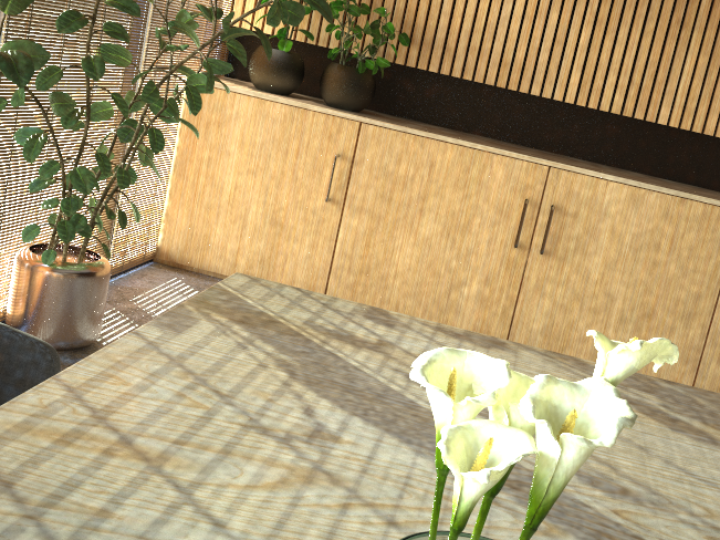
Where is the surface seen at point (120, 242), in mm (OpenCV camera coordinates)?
(-1448, -167, 6078)

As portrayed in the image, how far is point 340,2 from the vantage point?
6262 millimetres

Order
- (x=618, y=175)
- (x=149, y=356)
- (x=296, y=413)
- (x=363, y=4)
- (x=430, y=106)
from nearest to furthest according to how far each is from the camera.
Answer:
(x=296, y=413)
(x=149, y=356)
(x=618, y=175)
(x=363, y=4)
(x=430, y=106)

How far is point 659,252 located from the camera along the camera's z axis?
19.8 ft

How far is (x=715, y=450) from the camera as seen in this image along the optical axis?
7.93 feet

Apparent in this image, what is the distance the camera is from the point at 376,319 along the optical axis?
2971 millimetres

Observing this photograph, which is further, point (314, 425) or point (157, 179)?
point (157, 179)

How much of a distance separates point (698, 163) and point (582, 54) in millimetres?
1125

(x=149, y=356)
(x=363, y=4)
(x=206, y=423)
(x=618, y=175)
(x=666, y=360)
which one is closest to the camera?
(x=666, y=360)

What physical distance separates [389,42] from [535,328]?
2204mm

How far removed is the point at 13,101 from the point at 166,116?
93 centimetres

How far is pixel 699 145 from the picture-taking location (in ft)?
21.8

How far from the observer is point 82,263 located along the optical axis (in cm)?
474

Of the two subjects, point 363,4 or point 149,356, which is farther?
point 363,4

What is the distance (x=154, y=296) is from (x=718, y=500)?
173 inches

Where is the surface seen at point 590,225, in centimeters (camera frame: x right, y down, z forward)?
(145, -28, 610)

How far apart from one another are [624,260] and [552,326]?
2.06 ft

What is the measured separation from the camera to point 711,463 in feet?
7.63

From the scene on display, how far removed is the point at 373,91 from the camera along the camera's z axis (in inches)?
256

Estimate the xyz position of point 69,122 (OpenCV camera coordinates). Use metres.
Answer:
(-1.25, -0.64, 4.32)

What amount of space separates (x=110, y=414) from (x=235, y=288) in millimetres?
1081

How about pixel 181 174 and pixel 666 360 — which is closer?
pixel 666 360

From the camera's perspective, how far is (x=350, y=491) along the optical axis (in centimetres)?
181
